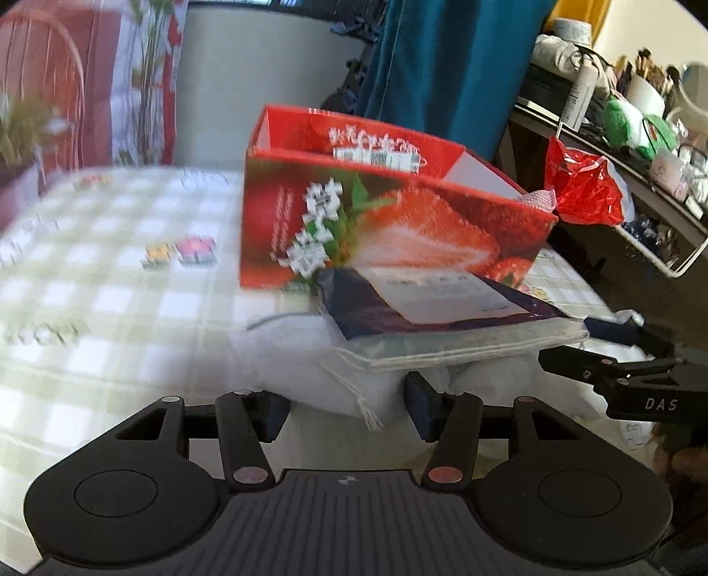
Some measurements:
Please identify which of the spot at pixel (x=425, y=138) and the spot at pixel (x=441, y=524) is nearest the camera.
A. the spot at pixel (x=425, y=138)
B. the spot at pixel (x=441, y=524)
B
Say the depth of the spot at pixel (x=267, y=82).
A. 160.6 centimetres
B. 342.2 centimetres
A
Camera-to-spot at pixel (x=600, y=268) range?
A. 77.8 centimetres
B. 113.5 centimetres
A
